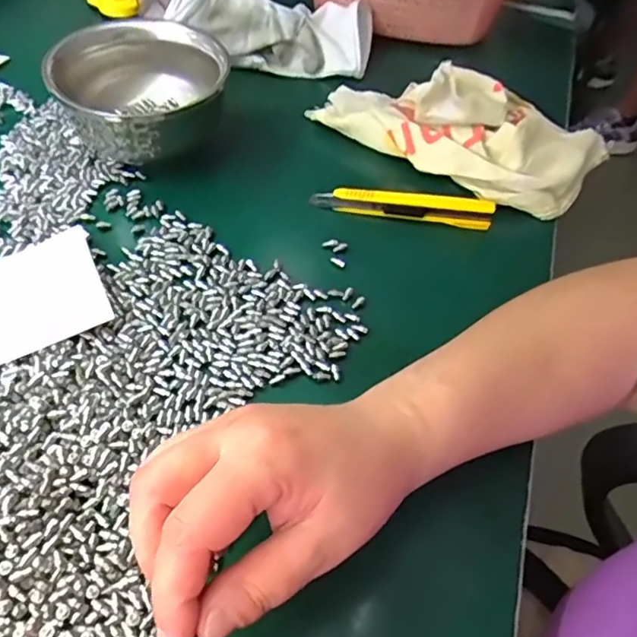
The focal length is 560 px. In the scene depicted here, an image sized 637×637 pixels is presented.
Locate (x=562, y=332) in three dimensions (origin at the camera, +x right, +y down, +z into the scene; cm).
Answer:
(13.1, 0.9, 30.9)

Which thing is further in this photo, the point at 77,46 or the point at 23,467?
the point at 77,46

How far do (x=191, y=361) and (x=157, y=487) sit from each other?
141 millimetres

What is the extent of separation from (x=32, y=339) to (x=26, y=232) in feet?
0.325

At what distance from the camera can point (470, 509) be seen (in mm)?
295

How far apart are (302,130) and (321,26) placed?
13.2 cm

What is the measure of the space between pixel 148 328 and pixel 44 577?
0.497 feet

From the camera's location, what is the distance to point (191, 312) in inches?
13.94

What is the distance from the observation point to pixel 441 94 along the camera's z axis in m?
0.430

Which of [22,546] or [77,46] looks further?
[77,46]

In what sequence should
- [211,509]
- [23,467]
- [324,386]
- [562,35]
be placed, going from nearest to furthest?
[211,509]
[23,467]
[324,386]
[562,35]

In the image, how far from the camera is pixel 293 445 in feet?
0.652

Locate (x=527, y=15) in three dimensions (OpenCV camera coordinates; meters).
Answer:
(0.231, -0.333, 0.665)

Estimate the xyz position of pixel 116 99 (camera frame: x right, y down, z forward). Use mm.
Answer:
(-158, -169, 449)

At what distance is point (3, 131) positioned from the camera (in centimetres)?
45.7

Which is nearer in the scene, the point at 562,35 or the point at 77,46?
the point at 77,46

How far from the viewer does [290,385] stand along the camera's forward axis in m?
0.328

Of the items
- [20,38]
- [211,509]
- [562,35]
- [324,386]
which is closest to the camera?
[211,509]

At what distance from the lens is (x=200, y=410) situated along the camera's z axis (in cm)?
31.0

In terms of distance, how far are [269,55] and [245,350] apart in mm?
326

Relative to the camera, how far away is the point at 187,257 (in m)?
0.384

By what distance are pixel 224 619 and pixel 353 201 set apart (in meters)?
0.308

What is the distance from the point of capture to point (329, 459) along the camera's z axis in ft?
0.678
